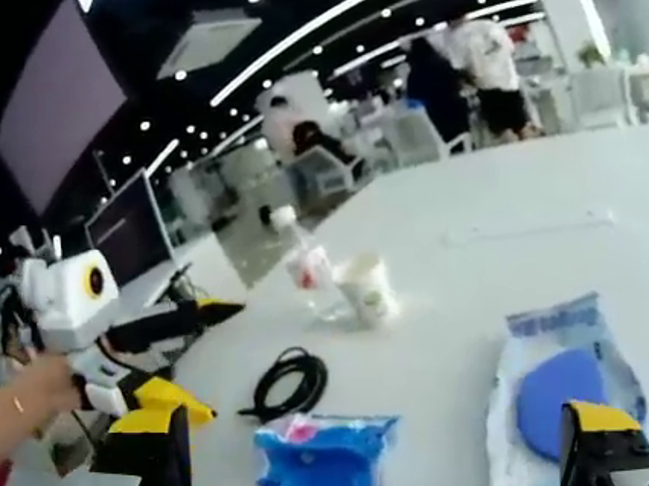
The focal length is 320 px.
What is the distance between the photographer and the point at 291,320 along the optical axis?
1.733ft

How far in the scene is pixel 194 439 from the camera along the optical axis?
13.93 inches

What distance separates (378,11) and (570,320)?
5386mm

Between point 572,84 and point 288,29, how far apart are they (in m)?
3.472

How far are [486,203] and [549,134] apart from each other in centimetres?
249.0

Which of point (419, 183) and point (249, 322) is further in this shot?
point (419, 183)

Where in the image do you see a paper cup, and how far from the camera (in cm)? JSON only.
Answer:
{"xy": [367, 287], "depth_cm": 37.7}

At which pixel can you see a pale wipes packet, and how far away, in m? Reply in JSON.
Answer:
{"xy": [553, 398], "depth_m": 0.178}

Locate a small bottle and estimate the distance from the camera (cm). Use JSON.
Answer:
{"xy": [299, 261], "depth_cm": 43.4}

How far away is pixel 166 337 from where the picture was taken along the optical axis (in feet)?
0.864

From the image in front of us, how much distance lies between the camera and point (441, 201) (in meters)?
0.691

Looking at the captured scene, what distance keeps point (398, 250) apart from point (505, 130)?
7.733ft

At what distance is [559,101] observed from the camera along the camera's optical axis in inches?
78.64

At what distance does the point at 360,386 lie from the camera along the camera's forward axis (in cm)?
32.0

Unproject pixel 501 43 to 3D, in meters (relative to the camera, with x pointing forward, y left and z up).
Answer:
(1.839, -1.257, 1.561)

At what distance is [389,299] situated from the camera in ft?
1.297

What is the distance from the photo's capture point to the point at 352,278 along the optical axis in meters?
0.393

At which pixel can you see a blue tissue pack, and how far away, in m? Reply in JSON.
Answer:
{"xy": [323, 465], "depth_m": 0.226}

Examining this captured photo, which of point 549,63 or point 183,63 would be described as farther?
point 549,63

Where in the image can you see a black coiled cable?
(285, 384)

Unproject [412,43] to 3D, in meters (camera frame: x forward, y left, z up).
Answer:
(2.538, -0.738, 1.891)
